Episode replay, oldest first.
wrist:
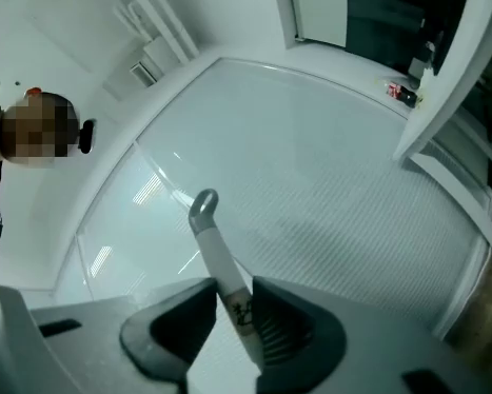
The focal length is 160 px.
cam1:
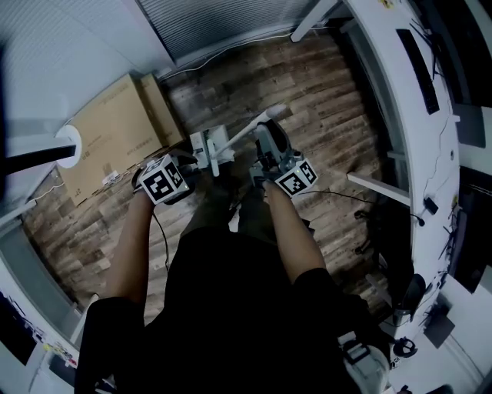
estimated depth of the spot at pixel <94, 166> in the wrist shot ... 1.33 meters
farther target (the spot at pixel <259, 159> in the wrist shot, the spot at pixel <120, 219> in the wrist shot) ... the spot at pixel <120, 219> in the wrist shot
